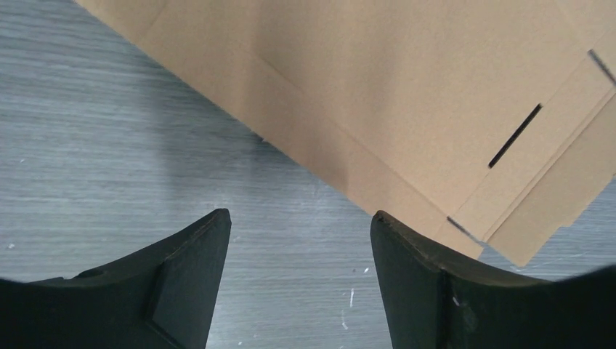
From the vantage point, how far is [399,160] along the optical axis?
0.602 ft

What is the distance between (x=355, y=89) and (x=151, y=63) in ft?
0.334

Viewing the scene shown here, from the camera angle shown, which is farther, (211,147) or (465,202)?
(465,202)

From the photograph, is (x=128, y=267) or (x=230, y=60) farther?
(x=230, y=60)

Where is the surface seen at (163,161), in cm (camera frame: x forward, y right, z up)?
(16.5, -7.4, 0.9)

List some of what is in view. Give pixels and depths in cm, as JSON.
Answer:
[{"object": "paper box", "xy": [407, 95], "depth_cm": 17.5}]

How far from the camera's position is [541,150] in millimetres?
204

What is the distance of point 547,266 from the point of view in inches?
10.21

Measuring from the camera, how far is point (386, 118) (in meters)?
0.176

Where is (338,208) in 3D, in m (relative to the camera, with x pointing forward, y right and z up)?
(0.198, 0.021, -0.019)

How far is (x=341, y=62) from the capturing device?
0.163m

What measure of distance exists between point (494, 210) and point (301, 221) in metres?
0.130

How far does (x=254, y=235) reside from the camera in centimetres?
19.2

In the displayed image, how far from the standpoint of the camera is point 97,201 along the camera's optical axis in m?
0.166

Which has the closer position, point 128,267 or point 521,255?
point 128,267

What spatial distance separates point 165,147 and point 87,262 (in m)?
0.083

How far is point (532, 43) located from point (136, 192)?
0.239m

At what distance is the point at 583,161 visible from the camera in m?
0.203
